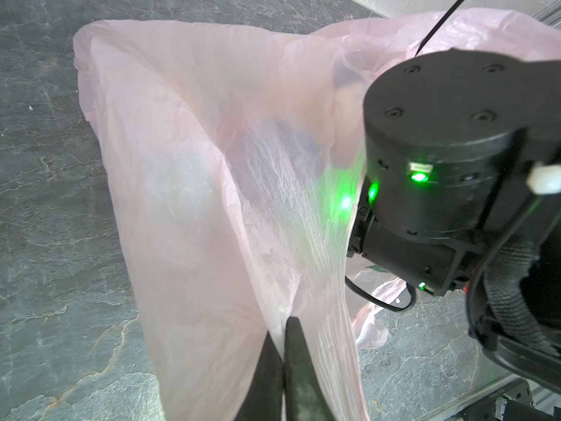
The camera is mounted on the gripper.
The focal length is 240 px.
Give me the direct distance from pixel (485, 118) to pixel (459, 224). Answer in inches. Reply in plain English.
The distance from pixel (485, 118) to pixel (459, 224) is 1.8in.
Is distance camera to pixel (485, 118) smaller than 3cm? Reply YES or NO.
NO
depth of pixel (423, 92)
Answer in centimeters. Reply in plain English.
Seen from the camera, pixel (423, 92) lies at a depth of 8.8cm.
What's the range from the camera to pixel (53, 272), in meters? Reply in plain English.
The camera sees pixel (53, 272) at a depth of 0.217m.
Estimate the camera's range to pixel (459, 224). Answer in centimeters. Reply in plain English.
From where the picture was taken, pixel (459, 224) is about 10.3cm away.
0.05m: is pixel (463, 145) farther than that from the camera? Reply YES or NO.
YES
